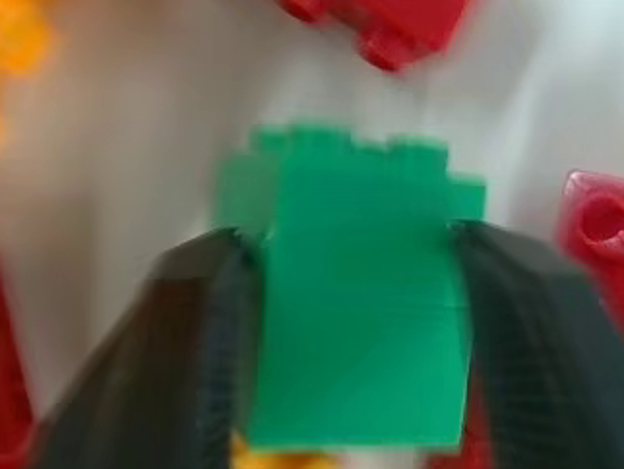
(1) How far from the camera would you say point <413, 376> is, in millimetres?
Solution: Maybe 102 mm.
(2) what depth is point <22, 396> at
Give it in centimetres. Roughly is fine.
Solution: Depth: 11 cm.
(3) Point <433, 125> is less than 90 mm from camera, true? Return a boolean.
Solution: false
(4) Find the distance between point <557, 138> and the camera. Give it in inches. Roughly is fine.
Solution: Close to 5 in.
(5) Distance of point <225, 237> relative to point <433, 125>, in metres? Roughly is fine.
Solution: 0.05 m or so.
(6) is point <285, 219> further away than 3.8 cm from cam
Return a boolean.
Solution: true
